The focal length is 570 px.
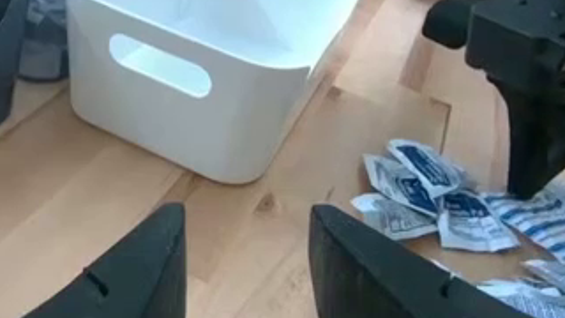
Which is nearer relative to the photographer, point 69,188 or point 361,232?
point 361,232

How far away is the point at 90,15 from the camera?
10.69 inches

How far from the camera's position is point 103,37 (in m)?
0.28

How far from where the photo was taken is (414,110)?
437 mm

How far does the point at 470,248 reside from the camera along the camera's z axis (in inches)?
12.86

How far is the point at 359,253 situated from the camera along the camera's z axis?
0.09m

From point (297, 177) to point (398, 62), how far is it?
0.20 m

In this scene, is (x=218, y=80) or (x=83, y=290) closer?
(x=83, y=290)

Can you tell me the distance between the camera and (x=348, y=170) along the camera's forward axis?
0.36 m

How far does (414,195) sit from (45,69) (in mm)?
230

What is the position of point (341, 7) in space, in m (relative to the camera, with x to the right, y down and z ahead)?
(0.038, -0.100, 0.383)

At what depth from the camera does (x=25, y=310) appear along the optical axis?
221 mm

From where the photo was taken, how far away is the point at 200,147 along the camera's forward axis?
0.980 ft

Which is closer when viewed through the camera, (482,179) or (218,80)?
(218,80)

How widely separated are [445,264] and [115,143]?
0.614 ft

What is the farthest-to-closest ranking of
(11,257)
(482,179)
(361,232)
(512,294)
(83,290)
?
(482,179) > (512,294) > (11,257) > (361,232) > (83,290)

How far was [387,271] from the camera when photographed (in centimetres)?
8.1

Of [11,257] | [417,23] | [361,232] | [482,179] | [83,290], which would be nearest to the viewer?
[83,290]

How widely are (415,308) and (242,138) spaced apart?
0.23 meters

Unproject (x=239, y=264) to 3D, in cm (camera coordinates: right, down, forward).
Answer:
(-2.1, 5.0, 27.5)

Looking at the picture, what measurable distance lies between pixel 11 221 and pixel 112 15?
110 mm

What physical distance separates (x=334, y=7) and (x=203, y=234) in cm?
20.1

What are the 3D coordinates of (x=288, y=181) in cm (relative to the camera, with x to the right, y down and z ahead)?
(0.2, 1.2, 33.4)
